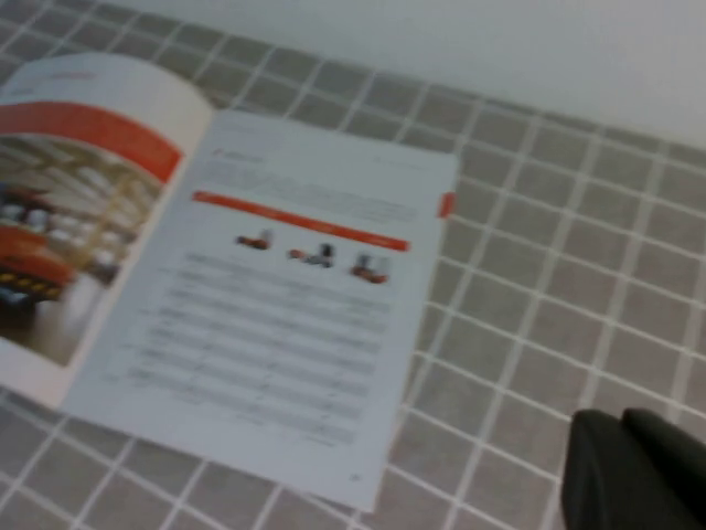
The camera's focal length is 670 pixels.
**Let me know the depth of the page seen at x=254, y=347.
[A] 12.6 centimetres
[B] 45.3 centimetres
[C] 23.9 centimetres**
[B]

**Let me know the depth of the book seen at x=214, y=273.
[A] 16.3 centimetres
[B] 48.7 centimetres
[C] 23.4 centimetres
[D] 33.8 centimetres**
[B]

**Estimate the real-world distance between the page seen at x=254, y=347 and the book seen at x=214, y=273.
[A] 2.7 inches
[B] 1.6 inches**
[A]

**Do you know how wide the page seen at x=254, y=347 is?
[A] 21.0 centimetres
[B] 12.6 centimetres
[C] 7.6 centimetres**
[A]

